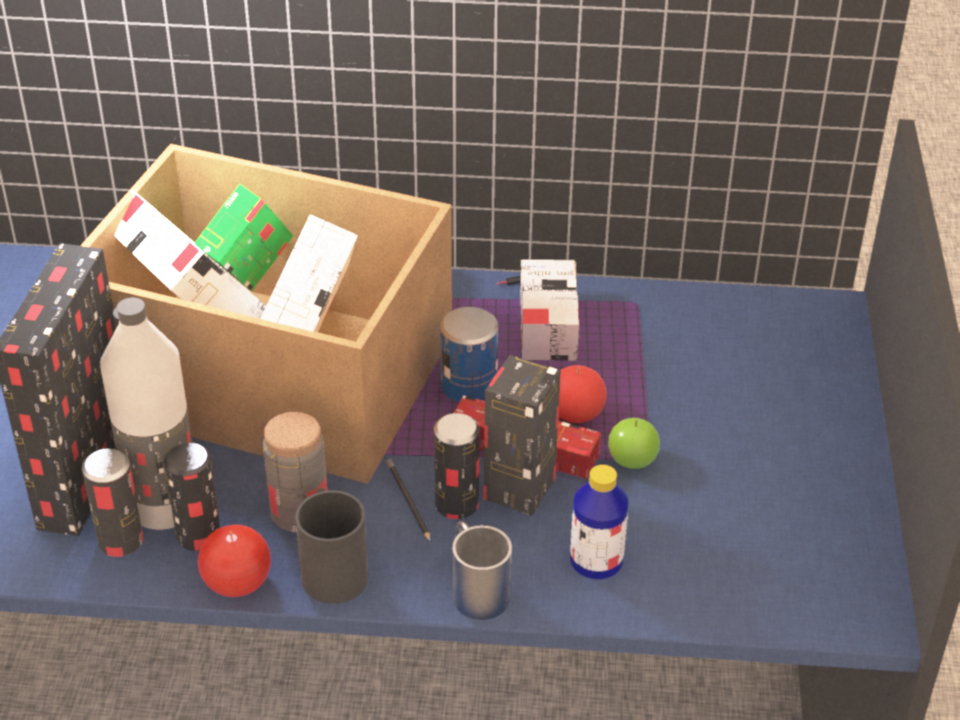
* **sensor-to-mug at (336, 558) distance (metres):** 1.86
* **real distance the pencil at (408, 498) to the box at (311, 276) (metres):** 0.29
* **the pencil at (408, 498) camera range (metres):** 2.03
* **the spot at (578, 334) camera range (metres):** 2.27
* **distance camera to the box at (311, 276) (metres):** 2.01
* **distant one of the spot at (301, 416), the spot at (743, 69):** spot at (743, 69)
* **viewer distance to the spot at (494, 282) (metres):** 2.36
